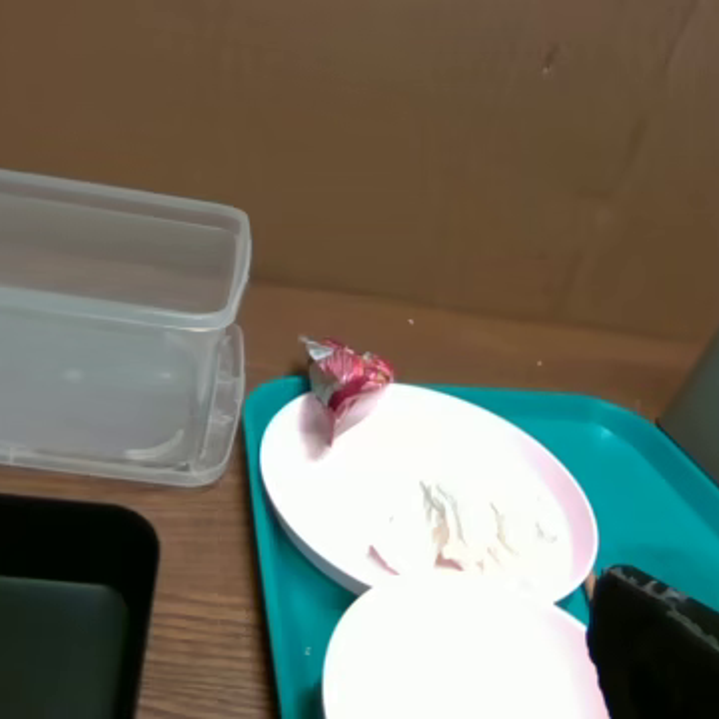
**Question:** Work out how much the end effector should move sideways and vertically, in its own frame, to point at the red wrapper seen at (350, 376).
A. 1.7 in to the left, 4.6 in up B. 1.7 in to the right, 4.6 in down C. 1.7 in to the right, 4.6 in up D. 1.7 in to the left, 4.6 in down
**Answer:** B. 1.7 in to the right, 4.6 in down

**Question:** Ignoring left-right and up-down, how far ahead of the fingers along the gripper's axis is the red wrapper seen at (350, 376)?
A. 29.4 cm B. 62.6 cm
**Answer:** A. 29.4 cm

